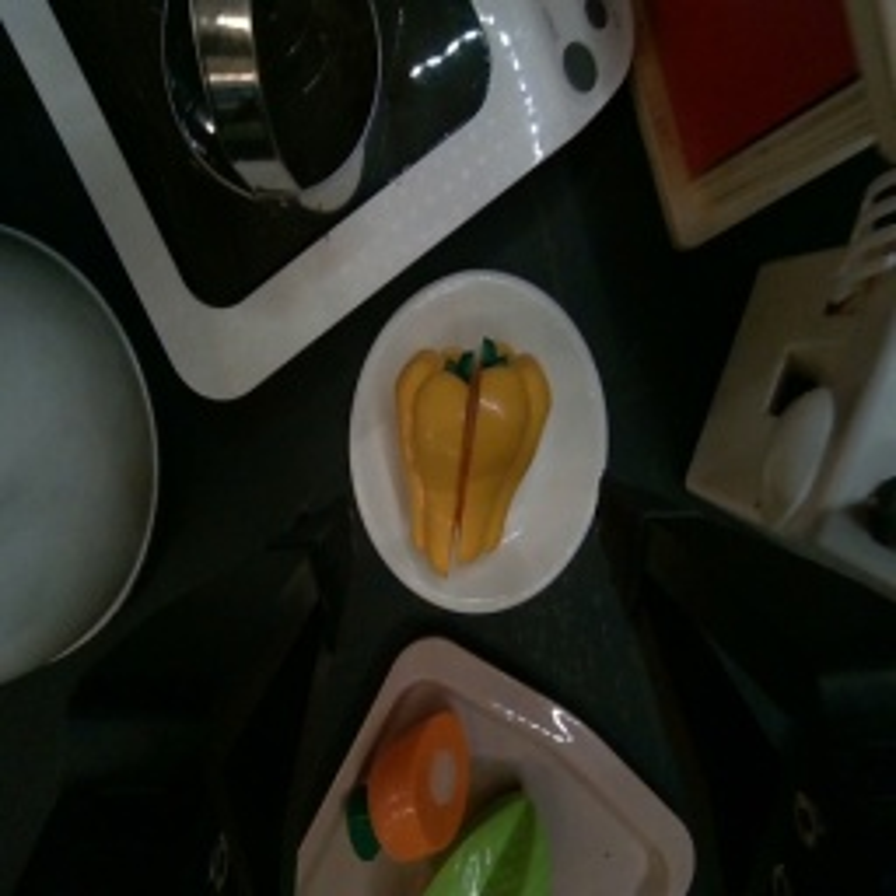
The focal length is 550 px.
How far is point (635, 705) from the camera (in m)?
0.24
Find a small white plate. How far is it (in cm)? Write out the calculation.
Location: (551, 512)
Opposite edges: (351, 442), (607, 442)
Apparent size = 607 - 351 = 256 px
Actual size ≈ 10.0 cm
Distance = focal length · actual size / apparent size = 550 · 10.0 / 256 = 21.5 cm
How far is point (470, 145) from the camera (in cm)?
18.0
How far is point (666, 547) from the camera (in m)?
0.11
